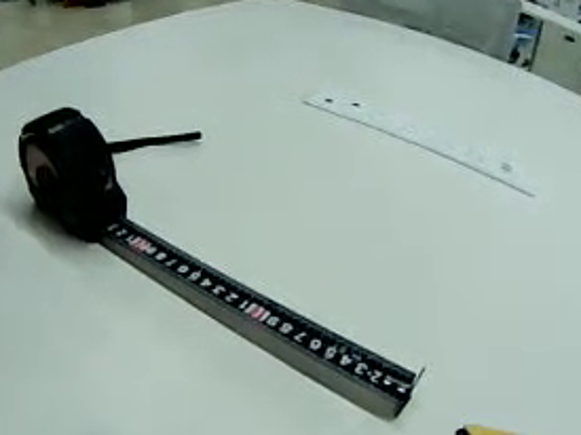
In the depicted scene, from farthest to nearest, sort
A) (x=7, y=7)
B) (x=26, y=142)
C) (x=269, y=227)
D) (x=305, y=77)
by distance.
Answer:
1. (x=7, y=7)
2. (x=305, y=77)
3. (x=269, y=227)
4. (x=26, y=142)

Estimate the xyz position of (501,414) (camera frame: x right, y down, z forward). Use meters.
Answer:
(0.137, 0.121, 0.240)

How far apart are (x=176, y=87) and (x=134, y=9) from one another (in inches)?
158.98

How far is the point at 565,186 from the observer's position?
49.0 centimetres

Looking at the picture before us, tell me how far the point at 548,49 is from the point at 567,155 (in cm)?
328.5

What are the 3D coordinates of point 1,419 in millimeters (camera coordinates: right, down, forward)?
(-157, 113, 191)

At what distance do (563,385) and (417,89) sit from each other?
51.1 centimetres

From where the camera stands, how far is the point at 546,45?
120.04 inches

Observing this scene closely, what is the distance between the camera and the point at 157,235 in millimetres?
330

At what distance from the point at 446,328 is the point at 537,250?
0.524 feet

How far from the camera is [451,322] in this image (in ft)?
0.98

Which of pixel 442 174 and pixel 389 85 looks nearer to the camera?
pixel 442 174

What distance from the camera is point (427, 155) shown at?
493mm

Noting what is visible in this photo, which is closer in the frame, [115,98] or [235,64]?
[115,98]

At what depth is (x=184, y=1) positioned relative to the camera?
410.5 cm

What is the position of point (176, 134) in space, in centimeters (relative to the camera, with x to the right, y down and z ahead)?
(-11.4, -8.5, 43.6)

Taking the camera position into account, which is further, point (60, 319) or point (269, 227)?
point (269, 227)

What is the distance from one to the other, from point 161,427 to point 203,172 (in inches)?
9.83

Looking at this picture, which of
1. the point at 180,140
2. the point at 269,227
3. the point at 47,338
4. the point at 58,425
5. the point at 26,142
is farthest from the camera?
the point at 180,140

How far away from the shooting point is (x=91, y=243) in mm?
312

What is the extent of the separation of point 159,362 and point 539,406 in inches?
9.77

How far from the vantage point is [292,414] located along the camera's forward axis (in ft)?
0.75

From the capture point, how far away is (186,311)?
27.7cm
